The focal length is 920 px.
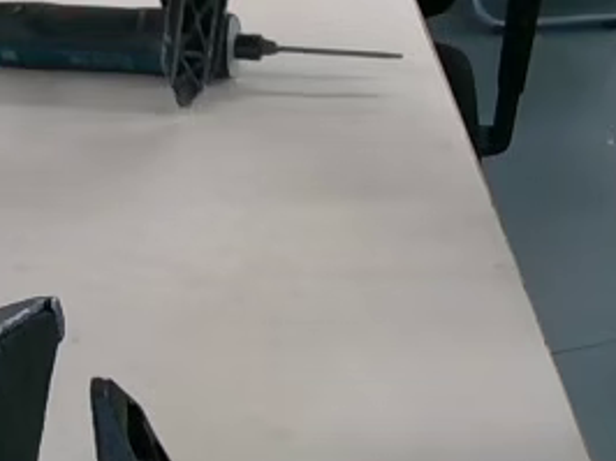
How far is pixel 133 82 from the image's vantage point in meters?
0.520

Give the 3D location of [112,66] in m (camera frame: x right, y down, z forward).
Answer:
(-0.110, -0.092, 0.518)

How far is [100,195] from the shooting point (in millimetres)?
444

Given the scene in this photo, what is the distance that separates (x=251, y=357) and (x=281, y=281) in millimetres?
46

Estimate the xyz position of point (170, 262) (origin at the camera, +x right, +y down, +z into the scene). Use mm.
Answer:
(-62, 15, 410)

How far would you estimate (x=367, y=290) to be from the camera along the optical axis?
39.8cm

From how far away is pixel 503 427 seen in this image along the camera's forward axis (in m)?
0.340

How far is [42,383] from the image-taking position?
0.314 feet

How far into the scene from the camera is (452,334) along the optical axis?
0.378 m

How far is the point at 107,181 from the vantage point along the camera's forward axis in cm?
45.2

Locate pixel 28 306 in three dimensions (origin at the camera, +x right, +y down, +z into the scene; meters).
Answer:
(-0.029, 0.008, 0.094)

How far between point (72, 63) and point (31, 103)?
0.110 feet

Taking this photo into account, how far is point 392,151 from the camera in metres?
0.473

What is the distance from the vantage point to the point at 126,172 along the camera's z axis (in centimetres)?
45.8

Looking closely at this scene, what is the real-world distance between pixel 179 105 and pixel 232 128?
37mm
